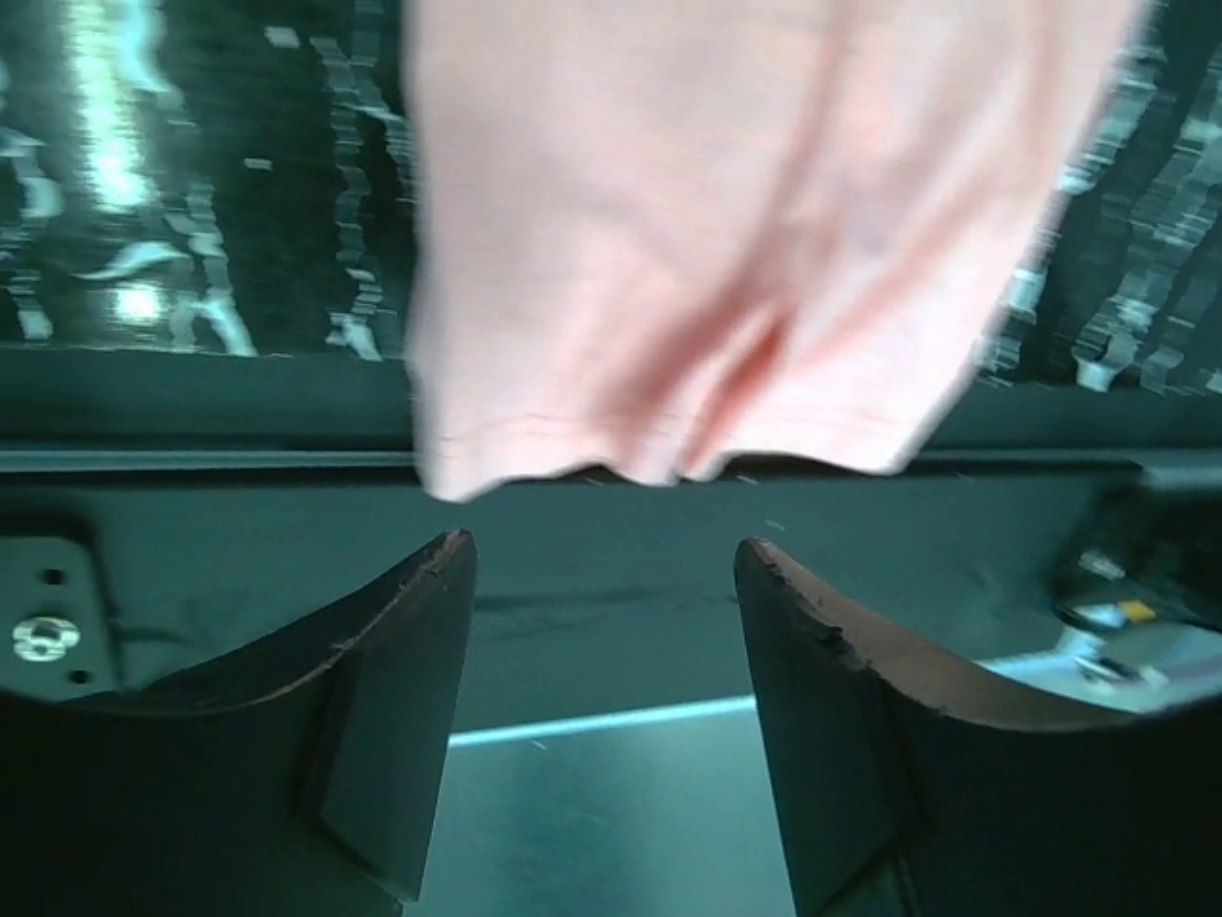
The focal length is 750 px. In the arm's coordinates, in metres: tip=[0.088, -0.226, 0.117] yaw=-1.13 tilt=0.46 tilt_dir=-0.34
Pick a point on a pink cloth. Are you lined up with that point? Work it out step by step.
Pink cloth: at (728, 228)
Going straight down, the gripper lands at: (506, 378)
Gap right in the image ≈ 0.071 m
Gap up in the image ≈ 0.038 m
Image right, in the arm's axes = (cos(yaw), sin(yaw)) = (cos(-1.13), sin(-1.13)) = (0.427, -0.904)
Image up, in the arm's axes = (-sin(yaw), cos(yaw)) = (0.904, 0.427)
Move = gap right × image right + gap up × image up = 0.071 × (0.427, -0.904) + 0.038 × (0.904, 0.427) = (0.065, -0.048) m
Goal = tip + move = (0.088, -0.226) + (0.065, -0.048) = (0.153, -0.274) m
Distance to move = √(0.065² + (-0.048)²) = 0.081 m
Lined up (within 0.02 m)? 0.081 ≥ 0.02, so no
